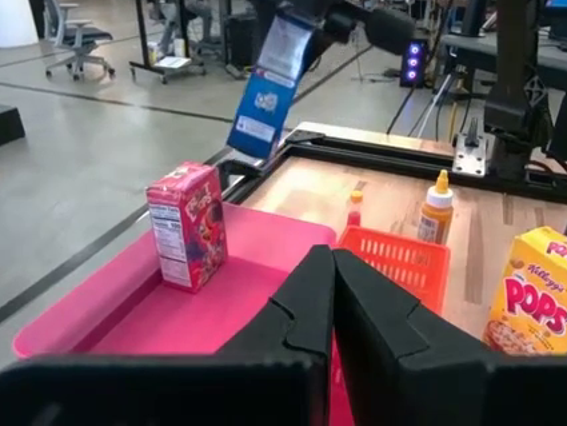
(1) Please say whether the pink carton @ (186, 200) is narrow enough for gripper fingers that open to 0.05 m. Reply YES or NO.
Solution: NO.
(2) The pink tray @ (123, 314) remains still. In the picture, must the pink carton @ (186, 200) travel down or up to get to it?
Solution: Down.
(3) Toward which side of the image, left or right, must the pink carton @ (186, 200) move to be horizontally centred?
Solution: Right.
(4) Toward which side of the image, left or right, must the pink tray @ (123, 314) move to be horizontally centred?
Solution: Right.
